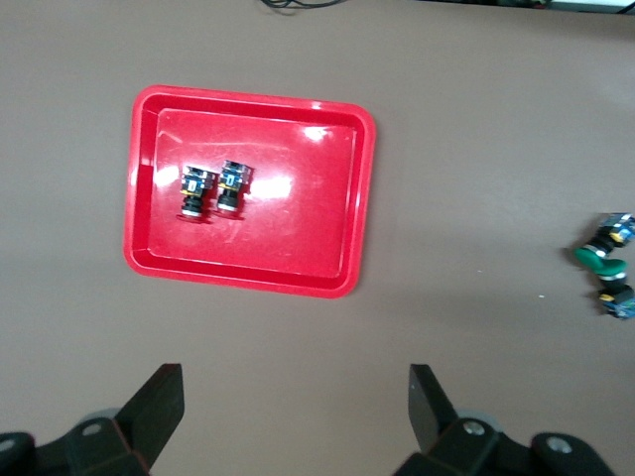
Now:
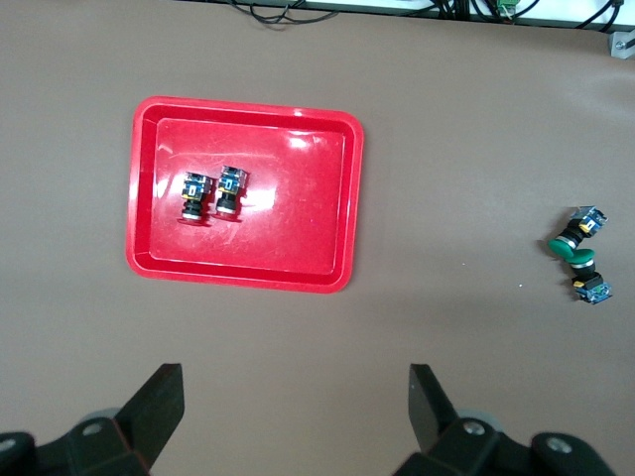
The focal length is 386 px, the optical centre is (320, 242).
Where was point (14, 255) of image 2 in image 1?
[13, 247]
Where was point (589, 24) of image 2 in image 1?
[632, 9]
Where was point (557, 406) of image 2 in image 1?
[576, 426]
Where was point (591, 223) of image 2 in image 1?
[624, 232]
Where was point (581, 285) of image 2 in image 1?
[610, 298]
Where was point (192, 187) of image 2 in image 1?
[193, 183]
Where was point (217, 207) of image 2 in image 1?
[218, 204]
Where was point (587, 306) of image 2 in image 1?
[615, 322]
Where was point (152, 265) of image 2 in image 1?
[151, 262]
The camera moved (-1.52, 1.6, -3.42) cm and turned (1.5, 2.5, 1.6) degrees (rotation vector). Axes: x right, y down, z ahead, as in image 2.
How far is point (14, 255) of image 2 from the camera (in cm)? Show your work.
In image 1: (13, 247)
Lens distortion: small
With the camera's turn undone = (13, 247) rotated by (-1.5, -2.5, -1.6) degrees = (-15, 267)
Shift in x = -15 - 14 = -29 px
Pixels from centre = -15 - 320 = -335 px
Depth = (focal length * move right - pixels from centre * move ahead) / shift = (386 * (-1.52) - (-335) * (-3.42)) / (-29) = (-586.72 - 1145.7) / (-29) = -1732.42 / (-29) = 59.7 cm
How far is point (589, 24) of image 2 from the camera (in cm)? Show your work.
In image 1: (632, 9)
Lens distortion: small
With the camera's turn undone = (632, 9) rotated by (-1.5, -2.5, -1.6) degrees = (595, 22)
Shift in x = 595 - 589 = 6 px, too small to triangulate
Depth by eye: about 57.1 cm
